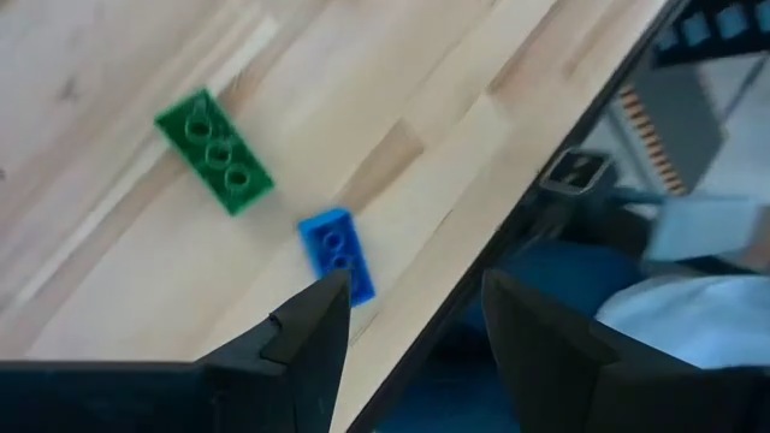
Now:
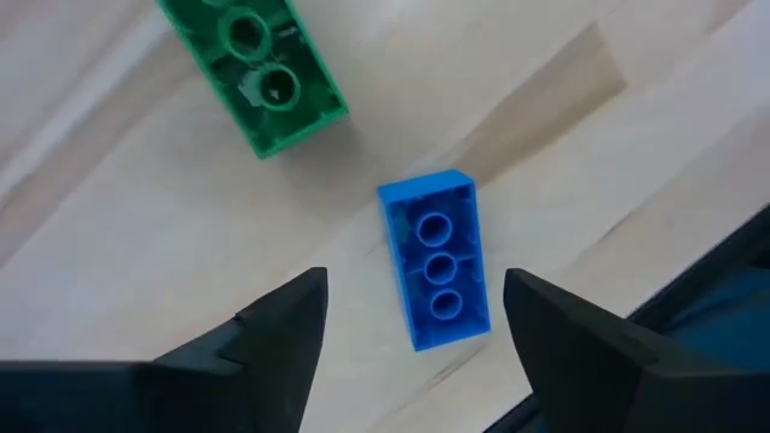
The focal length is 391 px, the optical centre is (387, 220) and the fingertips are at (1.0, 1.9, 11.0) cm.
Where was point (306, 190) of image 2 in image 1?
[255, 231]
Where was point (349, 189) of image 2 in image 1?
[280, 226]
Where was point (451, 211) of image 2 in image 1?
[341, 230]
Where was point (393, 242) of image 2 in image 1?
[312, 252]
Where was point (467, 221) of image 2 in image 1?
[350, 235]
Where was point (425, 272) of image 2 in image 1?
[333, 267]
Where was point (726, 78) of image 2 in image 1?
[475, 138]
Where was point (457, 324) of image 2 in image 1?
[356, 296]
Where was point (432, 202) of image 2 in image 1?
[329, 226]
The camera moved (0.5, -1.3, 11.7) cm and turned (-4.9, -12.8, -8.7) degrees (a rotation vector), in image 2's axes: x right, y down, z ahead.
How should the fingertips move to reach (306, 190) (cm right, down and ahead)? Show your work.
In image 1: (255, 231)
Lens distortion: small
With the camera's turn undone = (255, 231) rotated by (4.9, 12.8, 8.7) degrees = (349, 185)
Parallax in x = 349 - 306 = 43 px
Pixels from centre = 349 - 387 = -38 px
Depth = (focal length * move right - pixels from centre * move ahead) / parallax = (391 * 0.5 - (-38) * 11.7) / 43 = (195.5 - (-444.6)) / 43 = 640.1 / 43 = 14.9 cm
Right of the camera = (x - centre x) * depth / focal length = (306 - 387) * 14.9 / 391 = -3.1 cm
Down from the camera = (y - centre y) * depth / focal length = (190 - 220) * 14.9 / 391 = -1.1 cm
Offset = (right, down, depth) - fingertips = (-3.1, -1.1, 14.9) - (1.0, 1.9, 11.0) = (-4.1, -3.0, 3.9) cm
Between the fingers? no
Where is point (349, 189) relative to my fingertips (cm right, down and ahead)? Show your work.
In image 1: (280, 226)
Lens distortion: small
With the camera's turn undone = (280, 226) rotated by (4.9, 12.8, 8.7) degrees = (372, 184)
Parallax in x = 372 - 349 = 23 px
Pixels from centre = 372 - 387 = -15 px
Depth = (focal length * move right - pixels from centre * move ahead) / parallax = (391 * 0.5 - (-15) * 11.7) / 23 = (195.5 - (-175.5)) / 23 = 371 / 23 = 16.1 cm
Right of the camera = (x - centre x) * depth / focal length = (349 - 387) * 16.1 / 391 = -1.6 cm
Down from the camera = (y - centre y) * depth / focal length = (189 - 220) * 16.1 / 391 = -1.3 cm
Offset = (right, down, depth) - fingertips = (-1.6, -1.3, 16.1) - (1.0, 1.9, 11.0) = (-2.6, -3.2, 5.1) cm
Between the fingers? no
